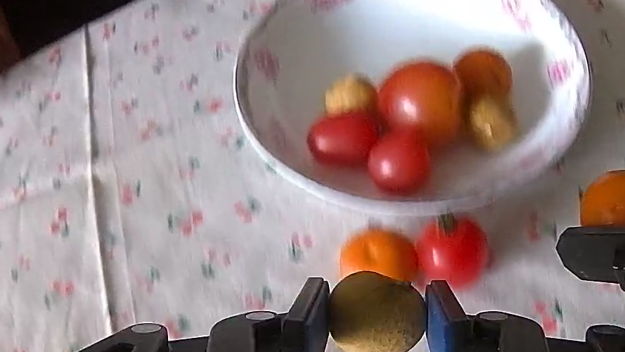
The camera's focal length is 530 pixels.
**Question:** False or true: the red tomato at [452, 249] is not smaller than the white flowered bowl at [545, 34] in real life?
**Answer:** false

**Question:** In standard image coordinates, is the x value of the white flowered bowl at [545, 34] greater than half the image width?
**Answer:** yes

